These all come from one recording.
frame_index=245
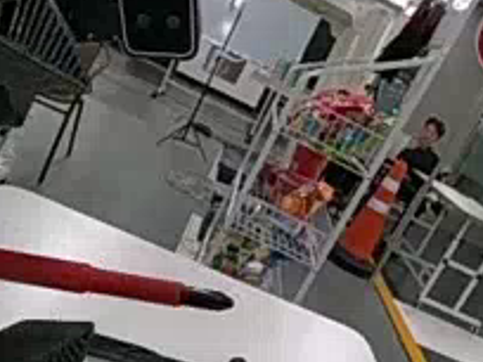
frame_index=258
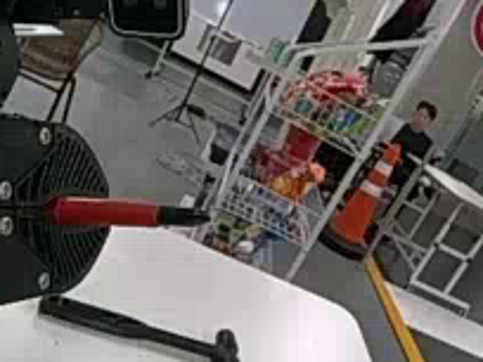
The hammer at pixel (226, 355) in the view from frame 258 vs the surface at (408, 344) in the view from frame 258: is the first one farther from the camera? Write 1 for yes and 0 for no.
0
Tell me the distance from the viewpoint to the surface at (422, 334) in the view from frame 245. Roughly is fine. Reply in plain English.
Roughly 289 centimetres.
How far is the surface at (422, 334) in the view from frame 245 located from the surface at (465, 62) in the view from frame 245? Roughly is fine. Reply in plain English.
About 339 centimetres.
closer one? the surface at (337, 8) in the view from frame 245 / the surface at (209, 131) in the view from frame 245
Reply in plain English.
The closer one is the surface at (337, 8) in the view from frame 245.
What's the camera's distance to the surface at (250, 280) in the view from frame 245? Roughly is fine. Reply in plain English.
Close to 142 centimetres.
